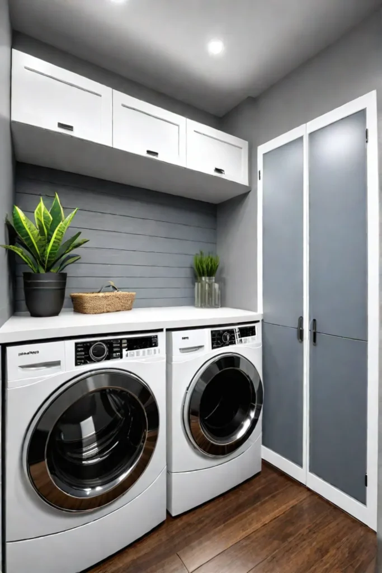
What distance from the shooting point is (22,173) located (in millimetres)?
1921

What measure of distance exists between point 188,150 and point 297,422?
6.29ft

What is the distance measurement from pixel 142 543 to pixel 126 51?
275cm

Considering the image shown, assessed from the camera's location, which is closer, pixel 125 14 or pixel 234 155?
pixel 125 14

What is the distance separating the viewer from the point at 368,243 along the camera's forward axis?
1551mm

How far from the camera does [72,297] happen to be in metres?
1.91

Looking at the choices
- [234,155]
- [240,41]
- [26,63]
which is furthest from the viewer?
[234,155]

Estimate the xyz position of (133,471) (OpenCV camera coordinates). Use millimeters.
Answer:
(-271, 879, 1418)

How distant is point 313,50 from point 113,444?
2.51 meters

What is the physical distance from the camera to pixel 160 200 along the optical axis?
8.08ft

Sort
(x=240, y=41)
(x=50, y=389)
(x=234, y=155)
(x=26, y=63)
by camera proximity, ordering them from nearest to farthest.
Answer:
(x=50, y=389), (x=26, y=63), (x=240, y=41), (x=234, y=155)

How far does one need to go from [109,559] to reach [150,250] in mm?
1857

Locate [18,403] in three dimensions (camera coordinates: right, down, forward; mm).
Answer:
(-673, 455, 1164)

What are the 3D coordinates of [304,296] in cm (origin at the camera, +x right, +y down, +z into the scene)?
(72, 6, 188)

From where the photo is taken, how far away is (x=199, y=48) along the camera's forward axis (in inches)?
72.3

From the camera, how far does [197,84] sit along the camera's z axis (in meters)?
2.16

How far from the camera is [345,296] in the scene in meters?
1.66

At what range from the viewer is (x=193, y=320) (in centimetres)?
167

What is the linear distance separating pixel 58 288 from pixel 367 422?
1.78 metres

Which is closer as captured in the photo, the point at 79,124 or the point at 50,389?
the point at 50,389

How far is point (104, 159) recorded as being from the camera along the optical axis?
1.85m

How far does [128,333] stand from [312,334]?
3.66ft

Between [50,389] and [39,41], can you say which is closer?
[50,389]
